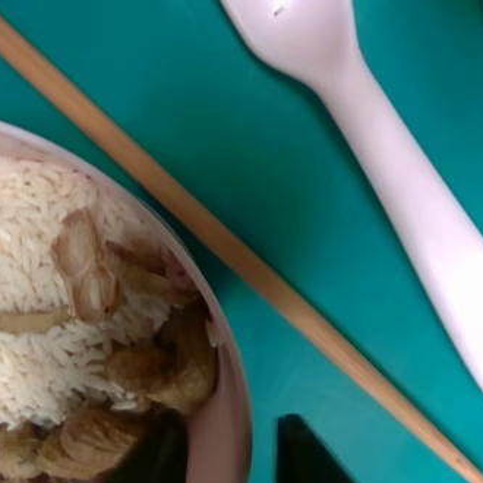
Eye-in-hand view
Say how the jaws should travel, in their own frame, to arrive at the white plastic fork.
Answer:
Right by 1.6 centimeters, up by 7.3 centimeters, forward by 5.4 centimeters
